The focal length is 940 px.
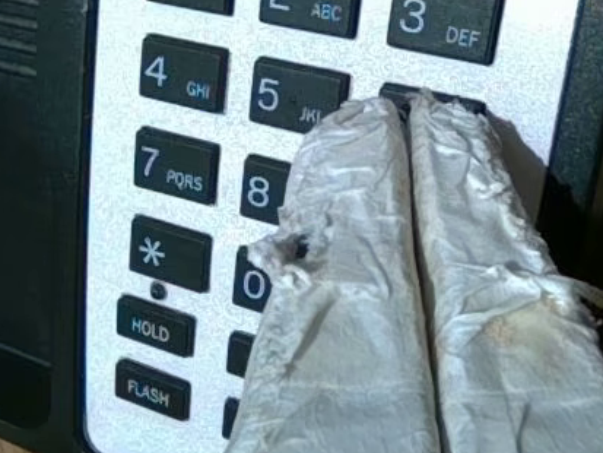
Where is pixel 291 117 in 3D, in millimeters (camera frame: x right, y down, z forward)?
(-2, -17, 142)

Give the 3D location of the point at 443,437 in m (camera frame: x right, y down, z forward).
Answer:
(0.013, 0.019, 0.084)

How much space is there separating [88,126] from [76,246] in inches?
0.87

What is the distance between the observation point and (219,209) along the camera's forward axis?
6.03 inches

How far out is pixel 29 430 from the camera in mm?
187

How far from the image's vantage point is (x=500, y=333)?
0.09m

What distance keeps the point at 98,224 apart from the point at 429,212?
0.255 feet

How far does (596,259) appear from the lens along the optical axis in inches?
5.20

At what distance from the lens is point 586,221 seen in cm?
12.8

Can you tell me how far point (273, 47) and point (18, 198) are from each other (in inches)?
2.53

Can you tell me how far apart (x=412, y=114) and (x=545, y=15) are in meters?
0.02

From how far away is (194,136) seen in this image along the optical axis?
0.15 metres

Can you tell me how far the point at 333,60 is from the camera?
0.451ft

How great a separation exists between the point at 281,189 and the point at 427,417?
6.7 centimetres

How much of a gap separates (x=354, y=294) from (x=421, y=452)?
2.0 cm

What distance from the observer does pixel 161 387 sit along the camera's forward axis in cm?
16.8

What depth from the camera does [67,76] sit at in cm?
15.9

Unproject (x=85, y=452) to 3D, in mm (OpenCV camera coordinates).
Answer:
(-41, 43, 183)
